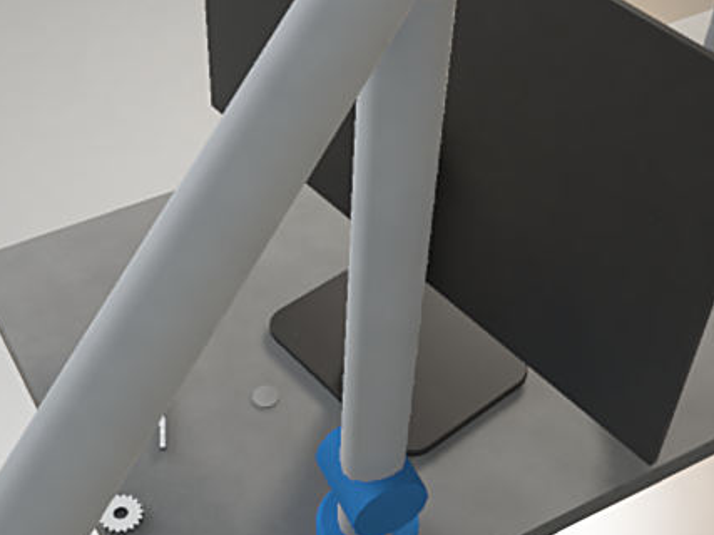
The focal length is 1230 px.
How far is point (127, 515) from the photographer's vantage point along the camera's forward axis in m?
1.051

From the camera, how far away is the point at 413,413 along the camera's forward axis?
1.138m

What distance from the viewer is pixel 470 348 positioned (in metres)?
1.197

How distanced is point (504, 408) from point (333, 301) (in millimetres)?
204

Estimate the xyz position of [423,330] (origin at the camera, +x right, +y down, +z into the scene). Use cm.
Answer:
(6.6, 6.2, 121.2)

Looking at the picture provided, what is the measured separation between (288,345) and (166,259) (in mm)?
636

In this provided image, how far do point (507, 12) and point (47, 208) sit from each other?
6.347ft

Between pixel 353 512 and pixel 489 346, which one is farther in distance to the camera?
pixel 489 346

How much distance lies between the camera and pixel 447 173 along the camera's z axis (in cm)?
99.5

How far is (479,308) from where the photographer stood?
1049mm

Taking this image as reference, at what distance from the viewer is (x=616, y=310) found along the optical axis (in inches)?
35.77

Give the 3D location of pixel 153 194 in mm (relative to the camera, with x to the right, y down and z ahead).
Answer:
(-444, -158, 2670)

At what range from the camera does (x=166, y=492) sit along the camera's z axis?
42.48 inches

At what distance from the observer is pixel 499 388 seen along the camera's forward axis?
1.163 metres

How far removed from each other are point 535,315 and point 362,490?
199 millimetres
